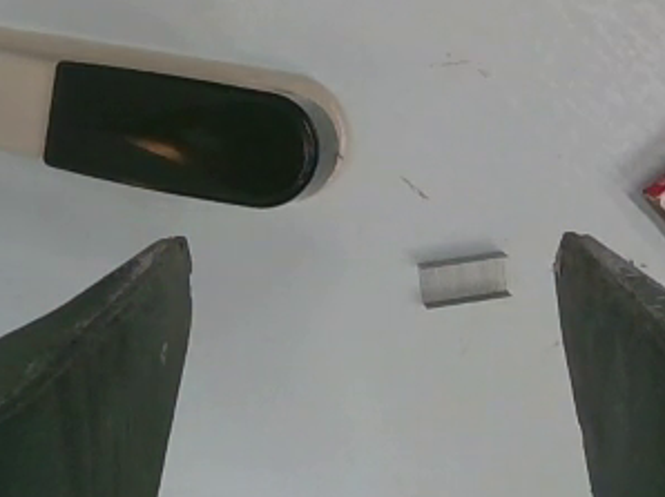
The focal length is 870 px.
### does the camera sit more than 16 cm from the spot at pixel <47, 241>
Yes

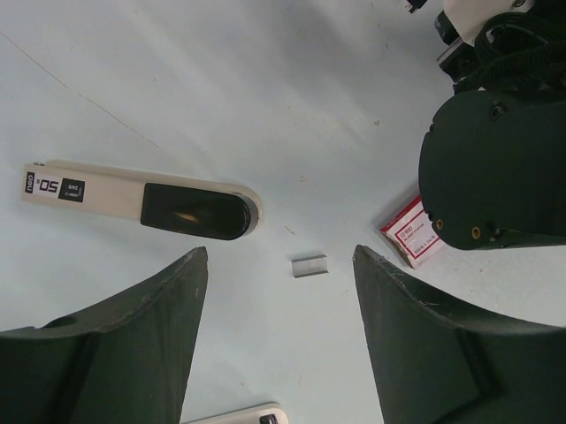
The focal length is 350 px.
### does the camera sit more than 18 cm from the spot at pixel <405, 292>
No

